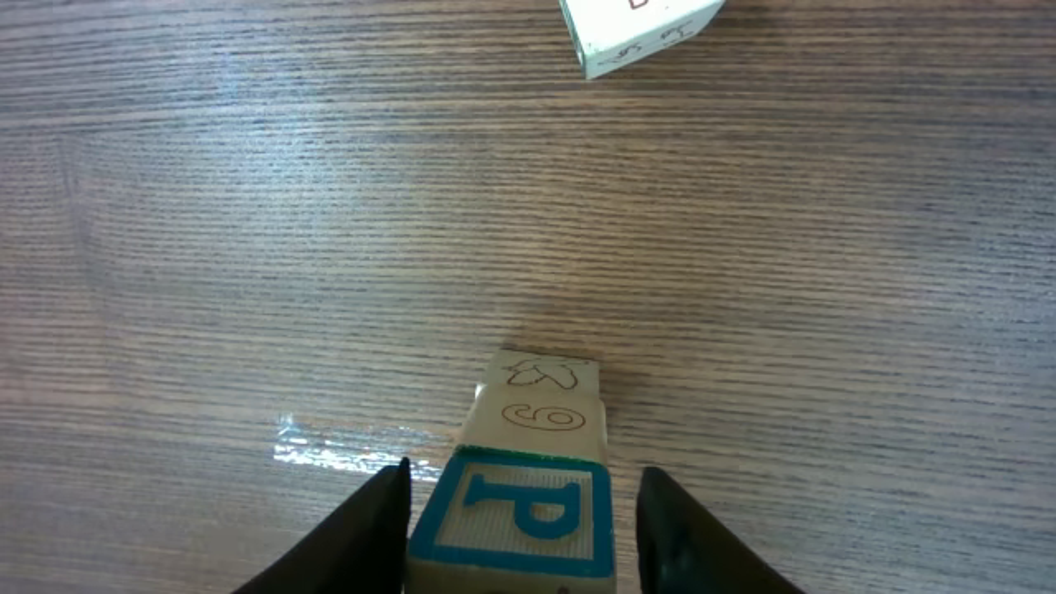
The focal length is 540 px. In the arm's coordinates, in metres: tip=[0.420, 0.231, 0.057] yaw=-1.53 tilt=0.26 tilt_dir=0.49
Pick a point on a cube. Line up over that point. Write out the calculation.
Cube: pixel (512, 537)
Going straight down, the gripper lands at: (521, 491)
Error right in the image ≈ 0.000 m
Error up in the image ≈ 0.002 m
Image right, in the arm's axes = (cos(yaw), sin(yaw)) = (cos(-1.53), sin(-1.53)) = (0.041, -0.999)
Image up, in the arm's axes = (-sin(yaw), cos(yaw)) = (0.999, 0.041)
Move = error right * image right + error up * image up = 0.000 * (0.041, -0.999) + 0.002 * (0.999, 0.041) = (0.002, 0.000) m
Goal = tip + move = (0.420, 0.231) + (0.002, 0.000) = (0.422, 0.231) m
Distance to move = sqrt(0.002^2 + 0.000^2) = 0.002 m
Lined up to begin with (within 0.02 m)? 0.002 < 0.02, so yes
